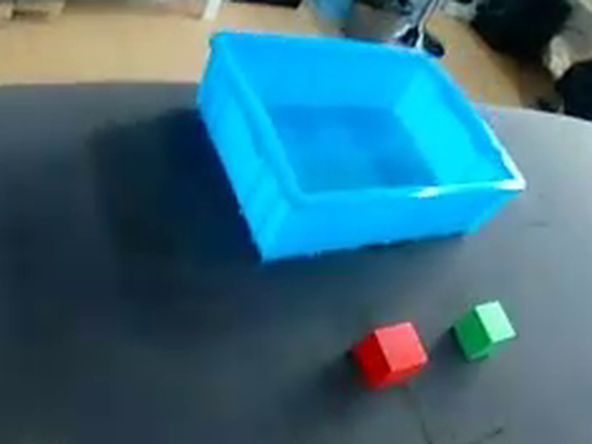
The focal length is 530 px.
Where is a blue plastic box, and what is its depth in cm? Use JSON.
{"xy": [351, 145], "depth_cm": 44.9}
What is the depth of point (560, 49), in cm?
214.6
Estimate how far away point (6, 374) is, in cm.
25.8
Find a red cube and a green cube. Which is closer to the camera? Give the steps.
Red cube: at (391, 354), depth ≈ 31.2 cm
Green cube: at (484, 329), depth ≈ 35.0 cm
Depths: 31.2 < 35.0
Closer: red cube
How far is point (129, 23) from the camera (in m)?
1.64
